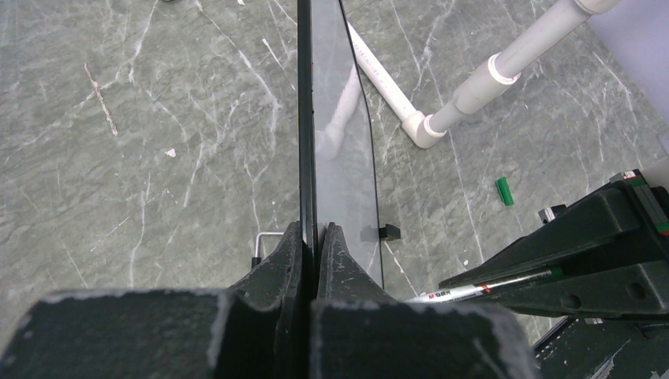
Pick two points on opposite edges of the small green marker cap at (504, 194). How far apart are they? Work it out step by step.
Real size ≈ 4.1 cm
Endpoints: (499, 179), (509, 206)
Size in the image = √((509 − 499)² + (206 − 179)²) = 29 px
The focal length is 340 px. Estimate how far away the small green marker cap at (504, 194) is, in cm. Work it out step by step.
Depth = focal length × real size ÷ size in the image = 340 × 4.1 ÷ 29 = 48.1 cm
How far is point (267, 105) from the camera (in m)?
0.454
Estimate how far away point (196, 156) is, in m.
0.414
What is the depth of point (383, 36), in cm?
53.1
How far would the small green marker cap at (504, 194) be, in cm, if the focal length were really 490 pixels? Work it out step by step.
Depth = focal length × real size ÷ size in the image = 490 × 4.1 ÷ 29 = 69.3 cm
